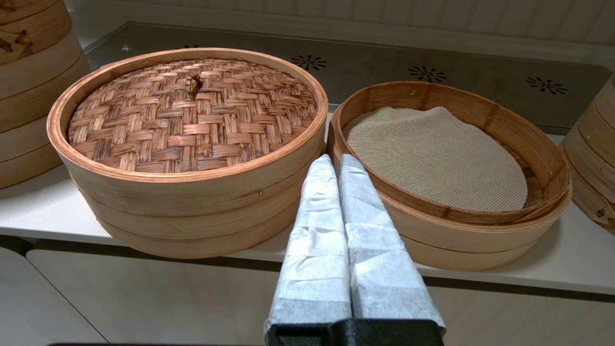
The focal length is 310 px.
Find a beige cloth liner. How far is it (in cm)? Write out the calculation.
Location: (432, 159)
Opposite edges: (362, 114), (523, 204)
Apparent size = √((523 - 362)² + (204 - 114)²) = 184 px
Physical size ≈ 22.7 cm
Distance from the camera = focal length · physical size / apparent size = 310 · 22.7 / 184 = 38.2 cm
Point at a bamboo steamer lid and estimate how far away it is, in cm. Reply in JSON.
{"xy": [191, 116], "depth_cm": 29.8}
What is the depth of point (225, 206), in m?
0.262
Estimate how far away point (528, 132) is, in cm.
38.9
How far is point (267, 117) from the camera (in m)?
0.308
